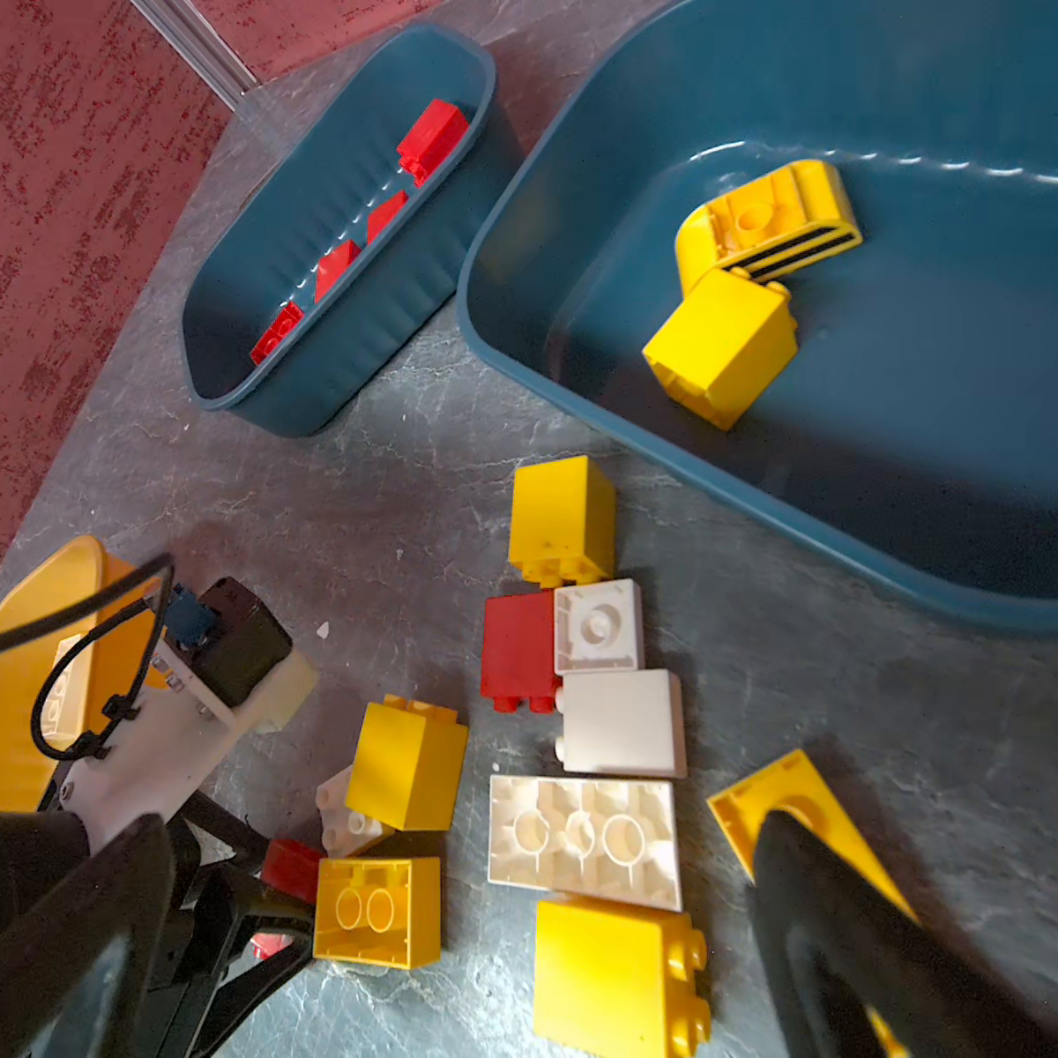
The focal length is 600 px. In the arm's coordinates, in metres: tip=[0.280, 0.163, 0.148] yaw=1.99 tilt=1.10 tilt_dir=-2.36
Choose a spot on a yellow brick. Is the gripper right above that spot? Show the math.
Yellow brick: at (616, 1004)
Going straight down, the gripper lands at: (661, 857)
Offset right in the image ≈ -0.016 m
Offset up in the image ≈ -0.033 m
Image right, in the arm's axes = (cos(yaw), sin(yaw)) = (cos(1.99), sin(1.99)) = (-0.407, 0.913)
Image up, in the arm's axes = (-sin(yaw), cos(yaw)) = (-0.913, -0.407)
Move = offset right · image right + offset up · image up = -0.016 · (-0.407, 0.913) + (-0.033) · (-0.913, -0.407) = (0.037, -0.001) m
Target = tip + move = (0.280, 0.163) + (0.037, -0.001) = (0.317, 0.162) m
Length of the move = √(0.037² + (-0.001)²) = 0.037 m
Lined up (within 0.02 m)? 0.037 ≥ 0.02, so no
